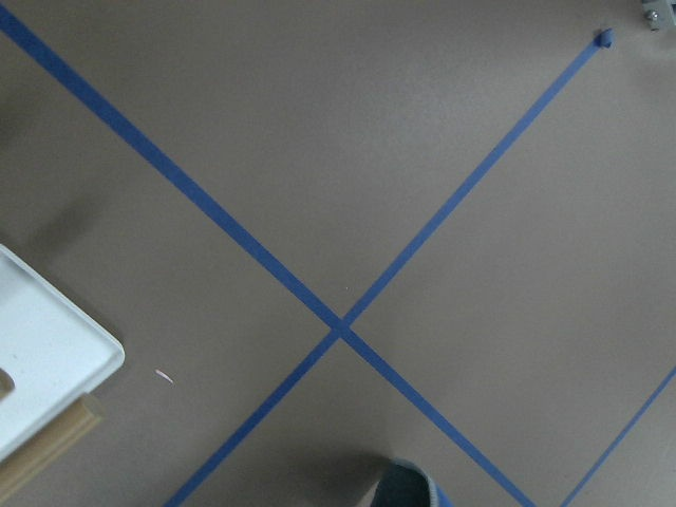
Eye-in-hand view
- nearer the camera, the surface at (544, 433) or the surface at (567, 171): the surface at (567, 171)
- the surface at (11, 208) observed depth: 10.7 in
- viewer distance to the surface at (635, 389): 21.8 in
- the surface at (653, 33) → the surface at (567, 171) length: 5.7 in
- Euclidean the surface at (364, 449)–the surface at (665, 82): 17.0 in
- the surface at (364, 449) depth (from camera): 16.5 in
